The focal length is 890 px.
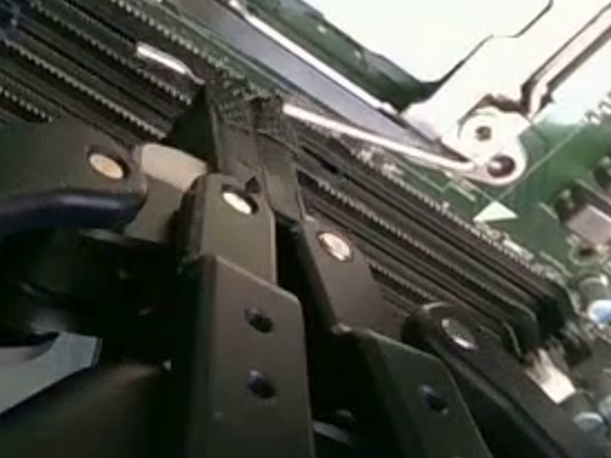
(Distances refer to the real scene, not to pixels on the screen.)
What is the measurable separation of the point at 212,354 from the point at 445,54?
3.76 inches

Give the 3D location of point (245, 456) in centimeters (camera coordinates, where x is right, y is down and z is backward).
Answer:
(-0.5, 1.9, -7.4)

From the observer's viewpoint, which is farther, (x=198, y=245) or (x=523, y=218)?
(x=523, y=218)

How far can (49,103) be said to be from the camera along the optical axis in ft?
0.551

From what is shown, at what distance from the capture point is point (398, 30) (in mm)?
158

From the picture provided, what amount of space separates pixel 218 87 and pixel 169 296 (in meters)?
0.062

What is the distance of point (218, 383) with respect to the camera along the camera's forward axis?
0.263 ft

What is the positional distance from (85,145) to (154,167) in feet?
0.055

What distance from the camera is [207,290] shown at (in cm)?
9.3

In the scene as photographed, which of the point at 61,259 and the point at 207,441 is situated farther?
the point at 61,259

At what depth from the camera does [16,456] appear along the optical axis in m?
0.069

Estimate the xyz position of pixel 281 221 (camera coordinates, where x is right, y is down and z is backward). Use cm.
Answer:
(-0.4, -0.1, -12.8)

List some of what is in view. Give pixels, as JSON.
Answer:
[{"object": "thin wire lever", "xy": [396, 138]}]

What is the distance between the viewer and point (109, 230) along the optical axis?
10.7 cm

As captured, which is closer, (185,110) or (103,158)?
(103,158)

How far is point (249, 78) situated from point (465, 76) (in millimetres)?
40

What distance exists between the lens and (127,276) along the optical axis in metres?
0.110

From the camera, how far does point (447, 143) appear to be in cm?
17.8
